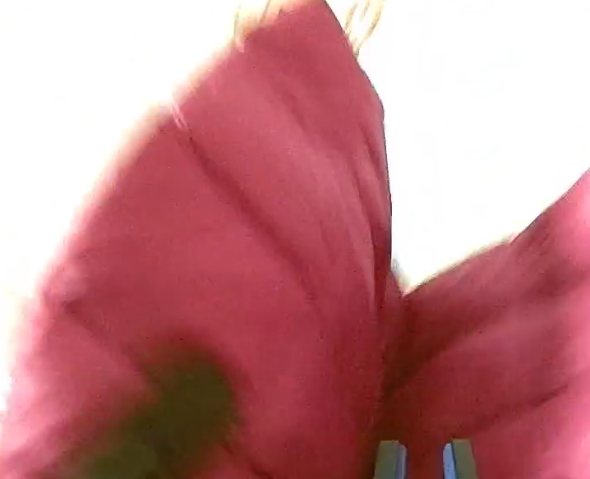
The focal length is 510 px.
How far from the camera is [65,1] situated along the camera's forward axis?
2049mm

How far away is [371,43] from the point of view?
1322 mm

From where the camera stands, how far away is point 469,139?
42.9 cm

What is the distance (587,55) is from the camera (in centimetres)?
34.0

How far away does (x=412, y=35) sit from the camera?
0.942m

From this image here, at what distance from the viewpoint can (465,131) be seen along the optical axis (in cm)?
44.7

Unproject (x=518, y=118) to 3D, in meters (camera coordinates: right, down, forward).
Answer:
(0.175, -0.104, 0.373)

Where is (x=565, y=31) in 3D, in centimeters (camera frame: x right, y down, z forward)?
(23.5, -20.6, 39.3)

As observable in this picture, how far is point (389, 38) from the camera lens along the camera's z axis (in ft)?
3.762

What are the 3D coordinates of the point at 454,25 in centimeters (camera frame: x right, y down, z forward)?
(23.2, -34.8, 72.4)

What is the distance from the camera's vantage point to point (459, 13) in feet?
2.463

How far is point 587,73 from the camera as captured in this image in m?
0.325
